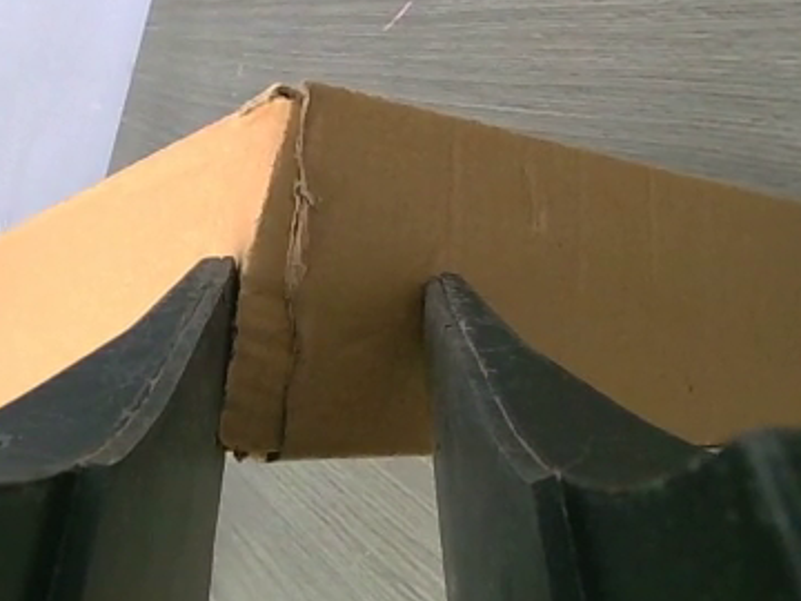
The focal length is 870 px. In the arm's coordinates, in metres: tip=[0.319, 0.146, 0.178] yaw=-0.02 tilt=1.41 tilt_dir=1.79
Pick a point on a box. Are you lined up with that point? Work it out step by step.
Box: at (590, 290)
Spot straight below the gripper: (331, 282)
Error right in the image ≈ 0.009 m
Error up in the image ≈ 0.006 m
Image right, in the arm's axes = (cos(yaw), sin(yaw)) = (cos(-0.02), sin(-0.02)) = (1.000, -0.020)
Image up, in the arm's axes = (-sin(yaw), cos(yaw)) = (0.020, 1.000)
Move = error right × image right + error up × image up = 0.009 × (1.000, -0.020) + 0.006 × (0.020, 1.000) = (0.009, 0.006) m
Goal = tip + move = (0.319, 0.146) + (0.009, 0.006) = (0.328, 0.152) m
Distance to move = √(0.009² + 0.006²) = 0.011 m
Lined up (within 0.02 m)? 0.011 < 0.02, so yes
